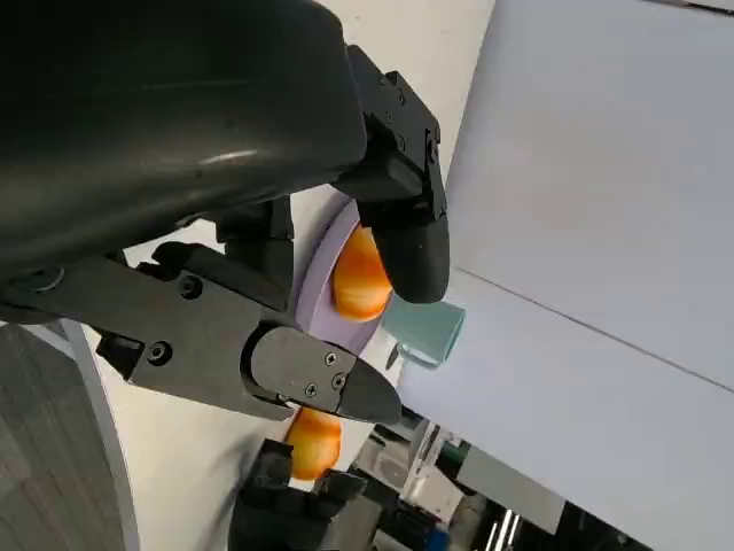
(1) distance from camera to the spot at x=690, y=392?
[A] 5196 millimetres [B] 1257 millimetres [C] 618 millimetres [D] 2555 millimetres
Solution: C
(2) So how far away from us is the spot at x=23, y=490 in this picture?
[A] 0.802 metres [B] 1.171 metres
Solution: B
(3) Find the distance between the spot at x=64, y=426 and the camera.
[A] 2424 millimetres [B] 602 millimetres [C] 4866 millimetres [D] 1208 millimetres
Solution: D
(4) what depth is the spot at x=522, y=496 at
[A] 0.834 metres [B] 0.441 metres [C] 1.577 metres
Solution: C
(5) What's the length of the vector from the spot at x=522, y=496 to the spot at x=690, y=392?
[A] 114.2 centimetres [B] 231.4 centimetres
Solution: A
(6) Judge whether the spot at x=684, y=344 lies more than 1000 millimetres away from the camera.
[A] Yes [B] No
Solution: B
